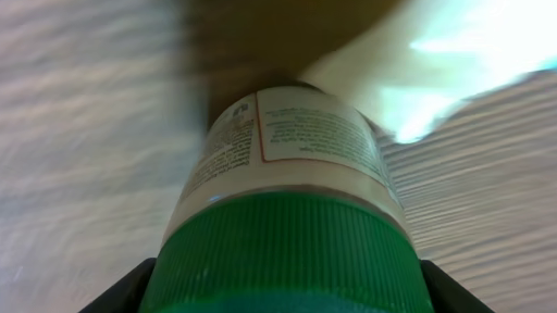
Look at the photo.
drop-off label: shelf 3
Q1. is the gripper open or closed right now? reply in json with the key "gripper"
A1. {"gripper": "closed"}

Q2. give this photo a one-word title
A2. container

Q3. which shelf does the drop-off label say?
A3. shelf 3

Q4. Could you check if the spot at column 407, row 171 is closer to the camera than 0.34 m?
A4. Yes.

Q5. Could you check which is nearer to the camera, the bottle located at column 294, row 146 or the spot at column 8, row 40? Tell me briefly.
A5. The bottle located at column 294, row 146, it seems.

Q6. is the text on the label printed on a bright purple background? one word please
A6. no

